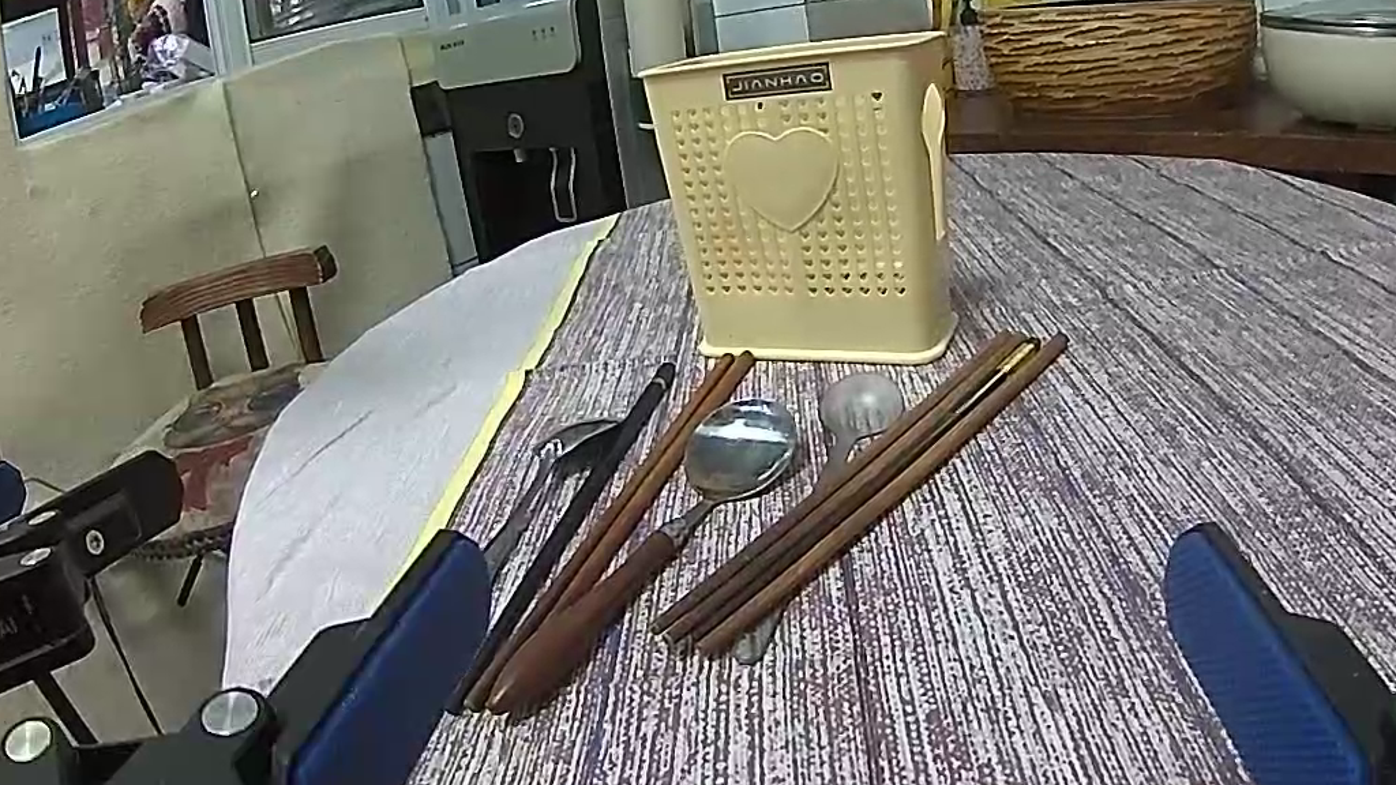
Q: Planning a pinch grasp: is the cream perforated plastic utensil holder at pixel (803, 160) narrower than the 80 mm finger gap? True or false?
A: False
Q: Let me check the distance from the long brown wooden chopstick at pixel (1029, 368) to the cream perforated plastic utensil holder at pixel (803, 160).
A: About 142 mm
